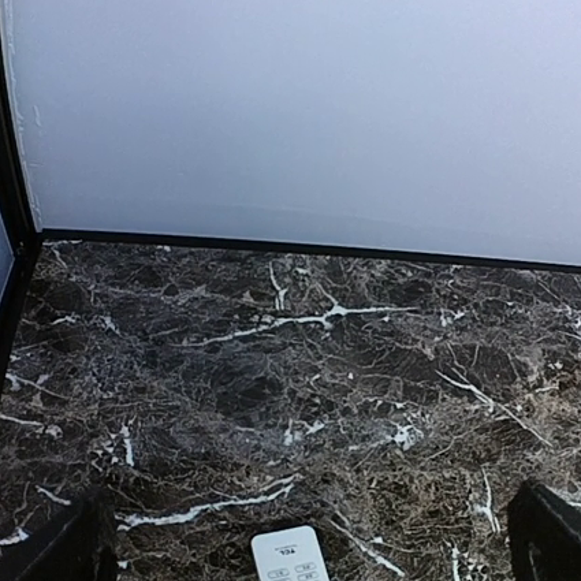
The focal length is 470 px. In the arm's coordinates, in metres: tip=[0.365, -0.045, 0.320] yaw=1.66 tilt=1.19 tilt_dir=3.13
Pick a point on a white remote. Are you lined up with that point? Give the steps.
White remote: pixel (291, 568)
Going straight down, the gripper lands: below the picture
Offset right in the picture ~ 0.054 m
Offset up in the picture ~ 0.027 m
Picture right, in the arm's axes = (cos(yaw), sin(yaw)) = (cos(1.66), sin(1.66)) = (-0.089, 0.996)
Picture up, in the arm's axes = (-sin(yaw), cos(yaw)) = (-0.996, -0.089)
Move = offset right * picture right + offset up * picture up = 0.054 * (-0.089, 0.996) + 0.027 * (-0.996, -0.089) = (-0.032, 0.051) m
Goal = tip + move = (0.365, -0.045) + (-0.032, 0.051) = (0.333, 0.006) m
Distance to move = sqrt((-0.032)**2 + 0.051**2) = 0.060 m
Lined up (within 0.02 m)? 0.060 >= 0.02, so no
